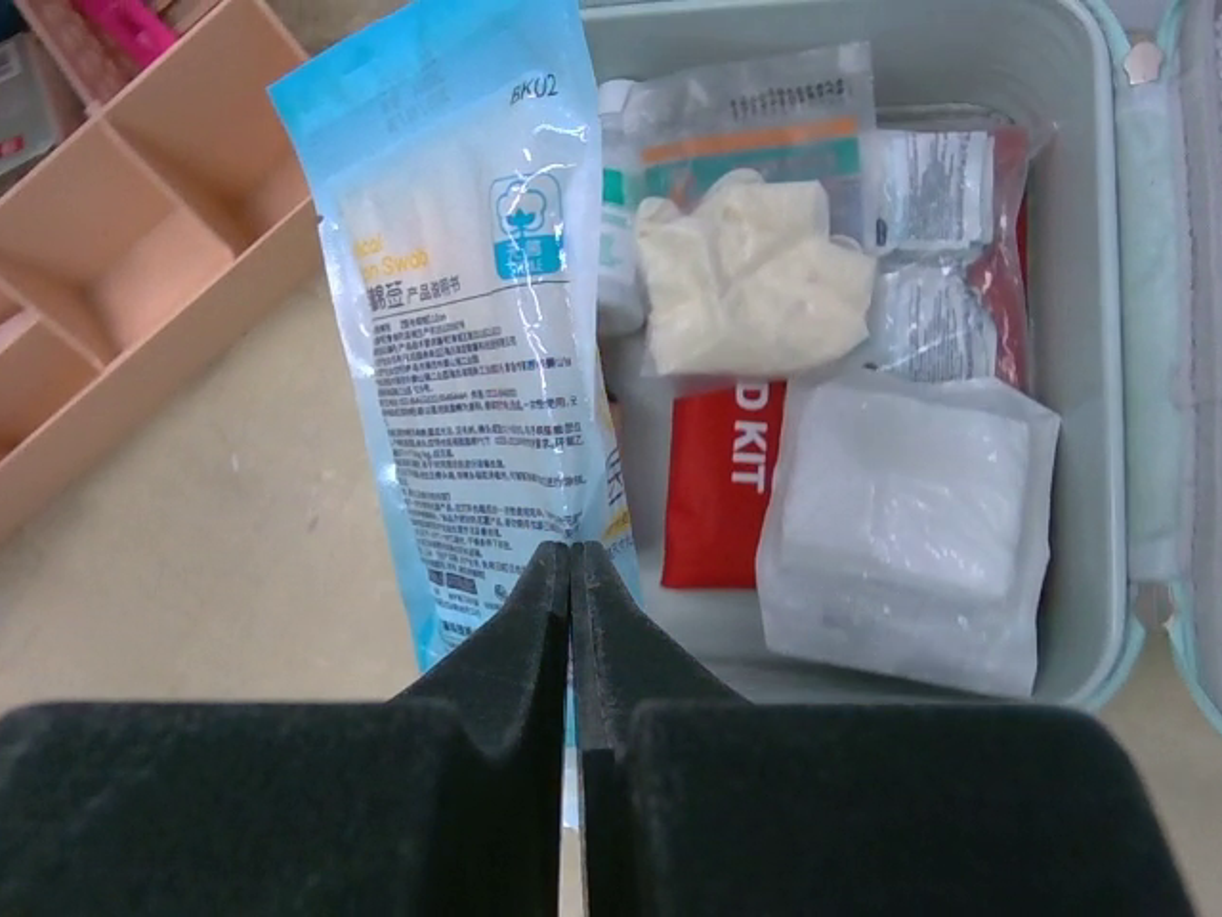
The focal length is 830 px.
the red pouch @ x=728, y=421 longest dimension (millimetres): 76
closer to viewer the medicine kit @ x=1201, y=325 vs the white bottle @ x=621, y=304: medicine kit
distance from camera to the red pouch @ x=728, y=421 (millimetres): 321
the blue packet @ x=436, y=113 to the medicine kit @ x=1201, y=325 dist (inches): 8.7
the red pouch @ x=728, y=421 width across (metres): 0.040
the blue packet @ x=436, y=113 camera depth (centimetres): 15.1
